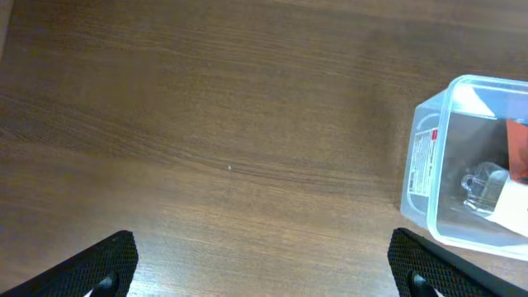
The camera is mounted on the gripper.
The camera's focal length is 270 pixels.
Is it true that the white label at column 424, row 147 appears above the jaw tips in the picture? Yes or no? Yes.
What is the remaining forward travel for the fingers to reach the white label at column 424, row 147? Moving straight along its axis, the tool tip reaches the level of the white label at column 424, row 147 after 22.2 cm.
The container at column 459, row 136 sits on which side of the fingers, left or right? The container at column 459, row 136 lies to the gripper's right.
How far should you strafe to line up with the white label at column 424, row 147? Laterally, the white label at column 424, row 147 lies away from the gripper tips by 19.4 cm to the right.
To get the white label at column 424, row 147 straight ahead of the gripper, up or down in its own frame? In the tool frame, the vertical direction toward the white label at column 424, row 147 is down.
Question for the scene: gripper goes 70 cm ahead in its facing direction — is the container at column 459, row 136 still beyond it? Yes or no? no
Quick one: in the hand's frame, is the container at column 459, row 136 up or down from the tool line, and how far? For the arm to point straight at the container at column 459, row 136, its up/down shift in the end effector's frame is 7.9 cm down.
